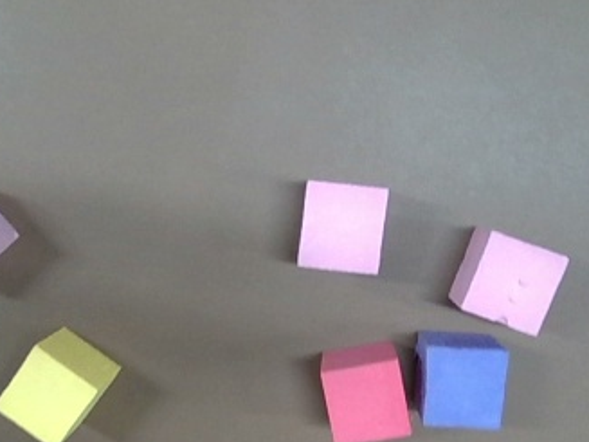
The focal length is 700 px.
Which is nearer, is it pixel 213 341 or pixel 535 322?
pixel 535 322

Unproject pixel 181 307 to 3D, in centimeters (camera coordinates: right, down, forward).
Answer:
(-9.4, 7.2, 57.6)

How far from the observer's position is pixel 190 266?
57.3 cm

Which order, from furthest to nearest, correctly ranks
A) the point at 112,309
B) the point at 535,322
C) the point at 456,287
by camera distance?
the point at 112,309
the point at 456,287
the point at 535,322

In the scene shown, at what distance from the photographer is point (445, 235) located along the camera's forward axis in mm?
560

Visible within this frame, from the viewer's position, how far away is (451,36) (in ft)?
1.798

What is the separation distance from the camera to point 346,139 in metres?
0.559

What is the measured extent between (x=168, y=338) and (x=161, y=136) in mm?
166

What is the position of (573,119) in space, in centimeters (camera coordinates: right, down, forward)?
(21.6, -7.8, 54.6)

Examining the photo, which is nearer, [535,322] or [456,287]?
[535,322]

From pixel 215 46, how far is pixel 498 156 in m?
0.238

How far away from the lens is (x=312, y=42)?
555mm

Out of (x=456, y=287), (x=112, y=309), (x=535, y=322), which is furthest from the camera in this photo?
(x=112, y=309)

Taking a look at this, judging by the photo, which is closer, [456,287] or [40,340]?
[456,287]

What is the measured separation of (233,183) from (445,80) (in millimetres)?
185

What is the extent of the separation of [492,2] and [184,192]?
280mm

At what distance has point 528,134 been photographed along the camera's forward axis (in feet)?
1.803

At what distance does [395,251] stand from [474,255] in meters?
0.066

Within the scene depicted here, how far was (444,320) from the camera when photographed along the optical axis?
0.565 metres

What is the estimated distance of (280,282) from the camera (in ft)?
1.871

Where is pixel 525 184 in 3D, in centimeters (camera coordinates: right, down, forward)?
(18.2, -2.8, 55.3)

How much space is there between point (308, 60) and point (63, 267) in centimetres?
26.2

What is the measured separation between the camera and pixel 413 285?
56.4 centimetres
